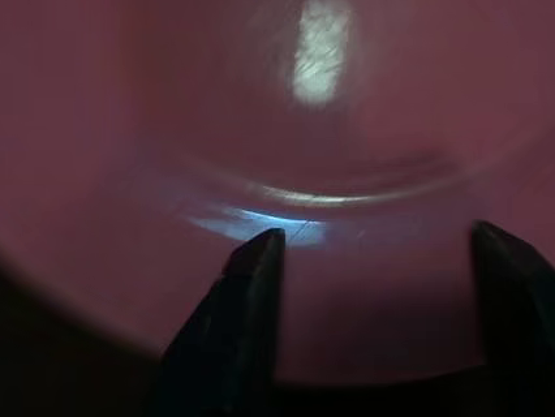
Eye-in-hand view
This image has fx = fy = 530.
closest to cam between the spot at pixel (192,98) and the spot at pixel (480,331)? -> the spot at pixel (480,331)
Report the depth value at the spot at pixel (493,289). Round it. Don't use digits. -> nine centimetres
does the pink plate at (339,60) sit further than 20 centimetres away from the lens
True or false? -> false
